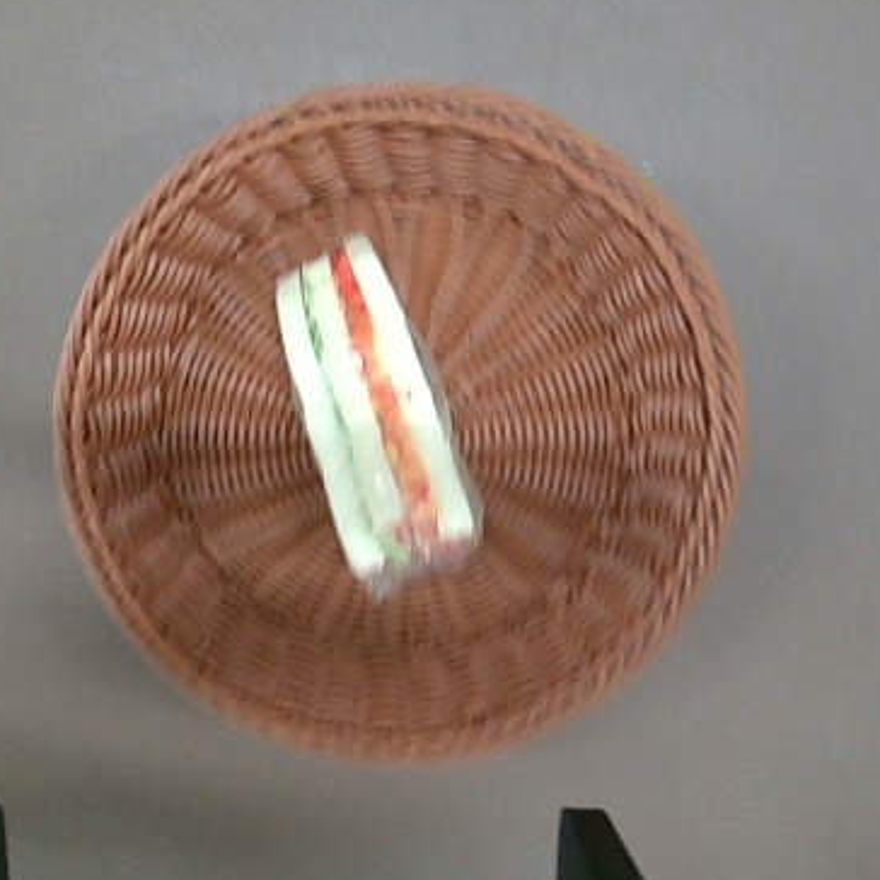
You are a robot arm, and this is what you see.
<question>Looking down the gripper's axis, how far ahead of the tips is the reddish-brown wicker basket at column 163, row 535? Roughly is fine.</question>
<answer>~286 mm</answer>
<question>side-to-side offset of the reddish-brown wicker basket from fingertips
Roughly is fine.</question>
<answer>79 mm to the left</answer>
